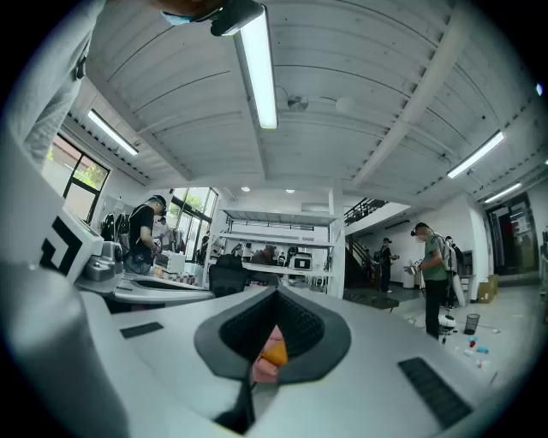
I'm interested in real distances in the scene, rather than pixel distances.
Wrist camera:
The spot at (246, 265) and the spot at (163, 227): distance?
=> approximately 3.90 m
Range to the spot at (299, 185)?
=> approximately 2.55 m
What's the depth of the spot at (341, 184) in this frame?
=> approximately 2.39 m
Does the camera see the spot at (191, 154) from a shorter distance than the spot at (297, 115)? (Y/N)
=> N
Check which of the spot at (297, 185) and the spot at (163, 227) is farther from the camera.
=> the spot at (163, 227)
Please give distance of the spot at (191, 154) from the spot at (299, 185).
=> approximately 2.26 m
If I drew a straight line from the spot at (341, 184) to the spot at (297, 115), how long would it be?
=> approximately 1.60 m
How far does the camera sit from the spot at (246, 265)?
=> approximately 1.67 m
